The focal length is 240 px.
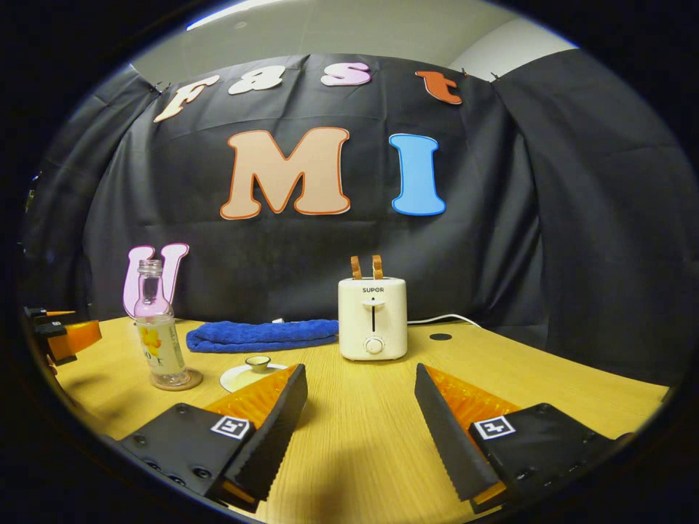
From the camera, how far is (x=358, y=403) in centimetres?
25.1

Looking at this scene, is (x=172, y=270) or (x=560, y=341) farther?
(x=172, y=270)

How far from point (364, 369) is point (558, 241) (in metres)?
0.690

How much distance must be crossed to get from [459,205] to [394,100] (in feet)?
1.778

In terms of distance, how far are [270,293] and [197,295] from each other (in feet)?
0.884

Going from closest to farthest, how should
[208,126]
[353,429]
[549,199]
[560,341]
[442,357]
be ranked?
[353,429] → [442,357] → [560,341] → [549,199] → [208,126]

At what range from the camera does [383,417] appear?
214 millimetres

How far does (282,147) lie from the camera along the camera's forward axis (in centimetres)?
65.0

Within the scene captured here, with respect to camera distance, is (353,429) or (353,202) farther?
(353,202)

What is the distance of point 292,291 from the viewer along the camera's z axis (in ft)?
2.253

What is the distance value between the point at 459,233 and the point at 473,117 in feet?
1.988

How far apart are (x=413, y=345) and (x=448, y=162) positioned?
64.8 cm

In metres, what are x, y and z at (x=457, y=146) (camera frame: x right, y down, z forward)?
(0.375, -0.472, 0.673)

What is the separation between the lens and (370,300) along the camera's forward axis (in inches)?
15.78

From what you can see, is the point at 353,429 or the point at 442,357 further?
the point at 442,357

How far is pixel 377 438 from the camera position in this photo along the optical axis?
0.564 ft

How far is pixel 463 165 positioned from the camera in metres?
0.659

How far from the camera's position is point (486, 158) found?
0.629 metres

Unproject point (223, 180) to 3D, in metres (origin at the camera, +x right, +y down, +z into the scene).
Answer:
(-0.413, -0.300, 0.642)

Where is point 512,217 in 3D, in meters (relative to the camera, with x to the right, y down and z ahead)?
(0.507, -0.163, 0.592)

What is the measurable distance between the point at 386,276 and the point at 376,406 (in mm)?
458

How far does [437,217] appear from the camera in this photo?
0.653 meters

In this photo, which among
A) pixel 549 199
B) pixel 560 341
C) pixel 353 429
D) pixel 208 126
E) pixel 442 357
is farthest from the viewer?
pixel 208 126
